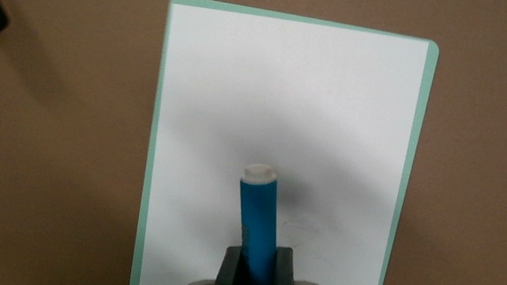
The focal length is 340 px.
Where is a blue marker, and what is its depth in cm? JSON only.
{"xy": [259, 233], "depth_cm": 14.1}
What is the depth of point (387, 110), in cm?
27.8
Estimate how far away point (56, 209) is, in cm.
30.9
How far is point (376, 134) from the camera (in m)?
0.281
